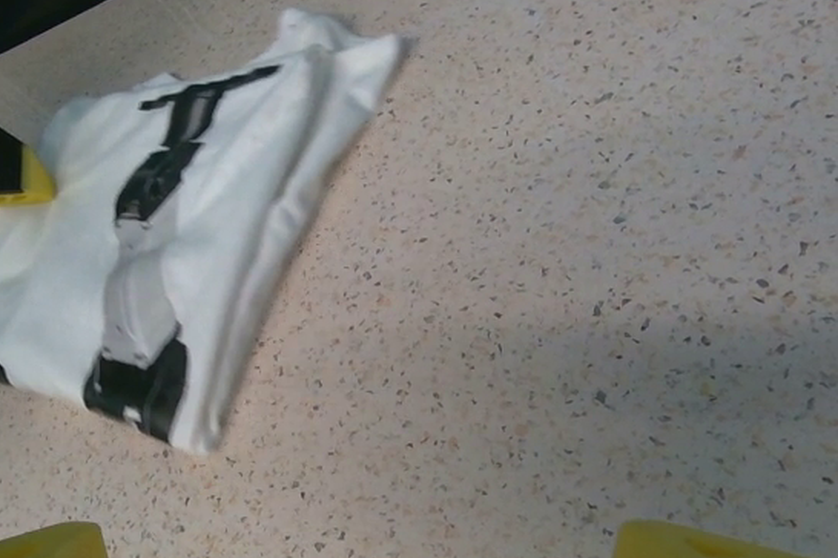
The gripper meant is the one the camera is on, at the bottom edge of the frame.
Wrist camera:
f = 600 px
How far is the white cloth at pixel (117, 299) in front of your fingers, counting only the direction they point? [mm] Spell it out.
Two hundred sixteen millimetres.
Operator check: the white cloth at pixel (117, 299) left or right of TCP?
Left.
